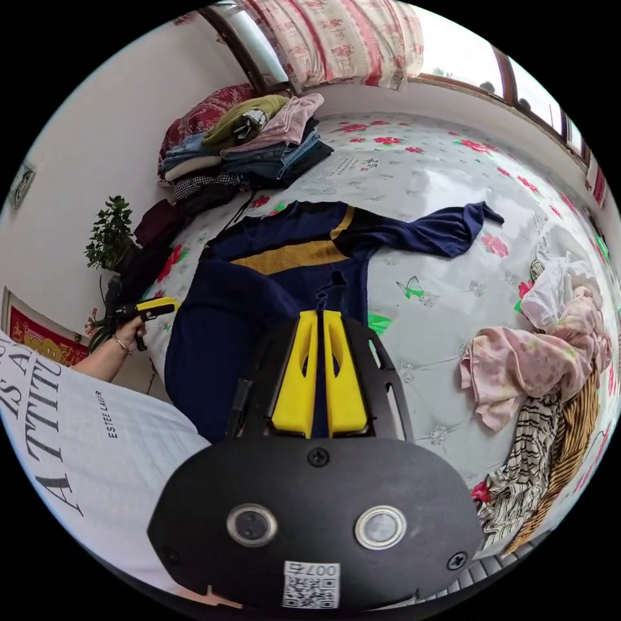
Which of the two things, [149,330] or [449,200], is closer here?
[449,200]

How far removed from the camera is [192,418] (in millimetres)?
344

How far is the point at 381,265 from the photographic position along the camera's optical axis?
0.36 metres

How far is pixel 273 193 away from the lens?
0.62 meters

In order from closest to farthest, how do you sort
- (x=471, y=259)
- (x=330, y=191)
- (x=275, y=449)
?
(x=275, y=449) → (x=471, y=259) → (x=330, y=191)

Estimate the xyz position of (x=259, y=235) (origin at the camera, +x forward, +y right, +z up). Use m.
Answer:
(0.506, -0.158, 0.244)

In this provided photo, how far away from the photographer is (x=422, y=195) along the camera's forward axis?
40.5 centimetres

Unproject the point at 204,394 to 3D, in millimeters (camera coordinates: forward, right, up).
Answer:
(355, -247, -177)

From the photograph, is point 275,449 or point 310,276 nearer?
point 275,449

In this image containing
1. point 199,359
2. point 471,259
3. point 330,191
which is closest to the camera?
point 471,259

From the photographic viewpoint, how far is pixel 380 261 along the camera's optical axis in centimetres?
36.3

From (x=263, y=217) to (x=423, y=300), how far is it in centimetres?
53.1

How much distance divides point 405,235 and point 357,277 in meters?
0.15

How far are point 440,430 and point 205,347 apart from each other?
0.52m

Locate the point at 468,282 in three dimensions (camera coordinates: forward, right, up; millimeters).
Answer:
(287, 321, 71)

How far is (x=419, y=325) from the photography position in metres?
0.29

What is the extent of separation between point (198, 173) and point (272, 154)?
0.39m

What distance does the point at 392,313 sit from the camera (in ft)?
1.02

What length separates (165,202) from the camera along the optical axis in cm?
69.7

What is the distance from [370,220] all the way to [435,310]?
25.6 centimetres

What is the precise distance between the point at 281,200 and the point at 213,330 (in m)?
0.50

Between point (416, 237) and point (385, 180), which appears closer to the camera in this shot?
point (416, 237)

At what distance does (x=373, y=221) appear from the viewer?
38.7 centimetres
